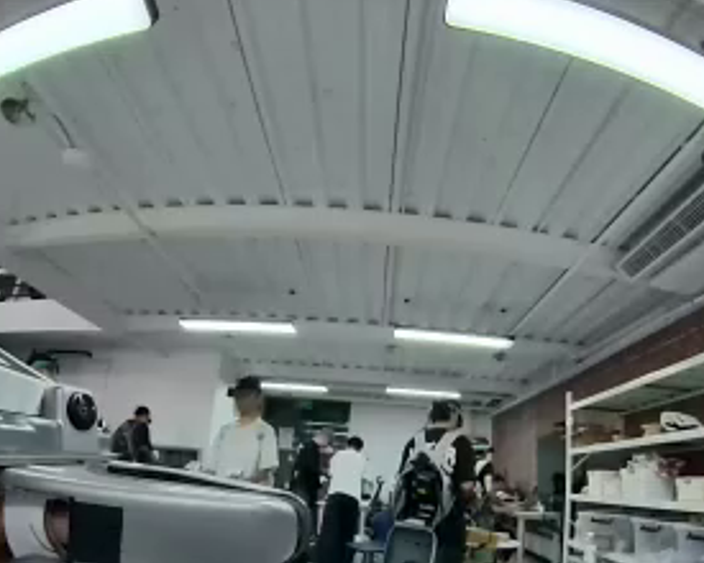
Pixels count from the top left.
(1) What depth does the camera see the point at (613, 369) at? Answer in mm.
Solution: 3527 mm
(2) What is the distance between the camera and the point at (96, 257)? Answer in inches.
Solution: 144.9 in
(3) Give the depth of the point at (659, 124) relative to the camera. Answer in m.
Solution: 1.756 m
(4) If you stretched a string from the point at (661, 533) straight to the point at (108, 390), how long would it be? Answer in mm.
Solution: 6794 mm
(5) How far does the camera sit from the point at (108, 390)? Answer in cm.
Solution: 537.2 cm
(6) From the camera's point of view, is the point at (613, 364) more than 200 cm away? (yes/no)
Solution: yes
